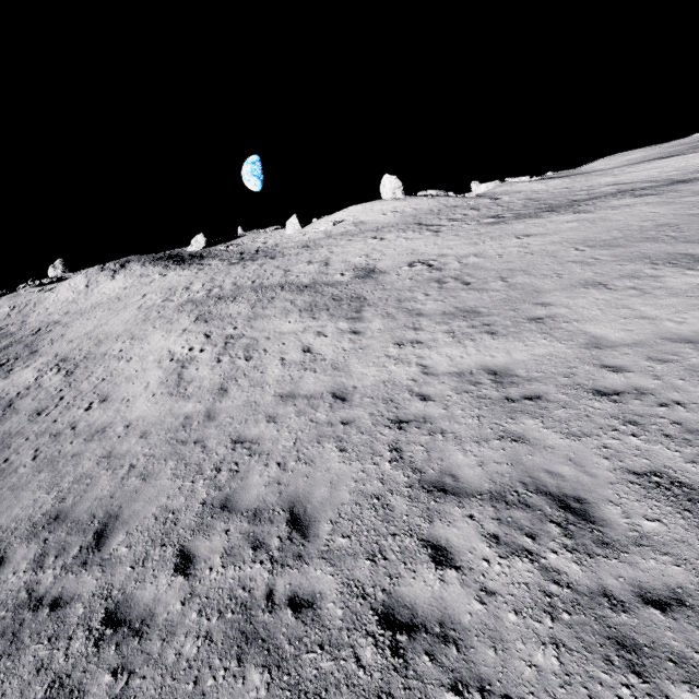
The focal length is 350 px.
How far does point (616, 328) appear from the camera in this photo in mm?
9039

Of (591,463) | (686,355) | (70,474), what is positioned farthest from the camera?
(70,474)

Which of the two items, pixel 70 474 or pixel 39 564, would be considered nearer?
pixel 39 564

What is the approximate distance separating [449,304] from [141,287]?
35.3 meters

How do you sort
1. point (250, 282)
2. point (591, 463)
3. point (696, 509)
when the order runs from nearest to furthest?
point (696, 509)
point (591, 463)
point (250, 282)

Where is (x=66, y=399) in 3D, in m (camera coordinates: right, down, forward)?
(-11.97, 2.10, 14.76)

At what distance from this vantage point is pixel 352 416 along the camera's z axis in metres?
8.55

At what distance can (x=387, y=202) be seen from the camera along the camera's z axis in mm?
42281

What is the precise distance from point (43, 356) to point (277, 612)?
25.0m

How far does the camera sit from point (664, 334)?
8.27 meters

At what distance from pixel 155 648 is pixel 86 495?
519 centimetres

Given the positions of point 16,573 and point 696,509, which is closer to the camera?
point 696,509

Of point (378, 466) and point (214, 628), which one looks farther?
point (378, 466)

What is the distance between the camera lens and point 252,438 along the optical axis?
28.8 feet

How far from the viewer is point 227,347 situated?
51.6 ft

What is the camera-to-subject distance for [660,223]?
593 inches

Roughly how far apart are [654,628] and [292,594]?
4.08 m

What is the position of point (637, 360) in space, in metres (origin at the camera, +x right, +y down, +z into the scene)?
(6.30, 0.25, 7.65)

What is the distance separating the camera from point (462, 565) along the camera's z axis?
4574 mm

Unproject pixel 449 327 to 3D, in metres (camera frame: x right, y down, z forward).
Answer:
(3.34, -0.75, 11.69)

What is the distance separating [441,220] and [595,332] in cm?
2435

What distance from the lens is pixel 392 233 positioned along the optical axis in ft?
98.5

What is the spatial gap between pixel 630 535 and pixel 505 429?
2.54 meters
